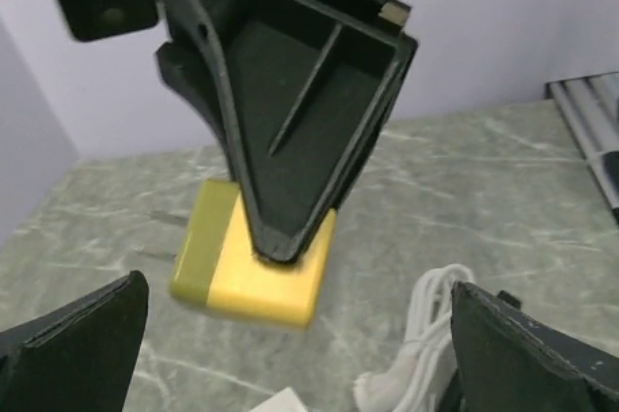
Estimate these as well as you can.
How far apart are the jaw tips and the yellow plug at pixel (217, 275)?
26 mm
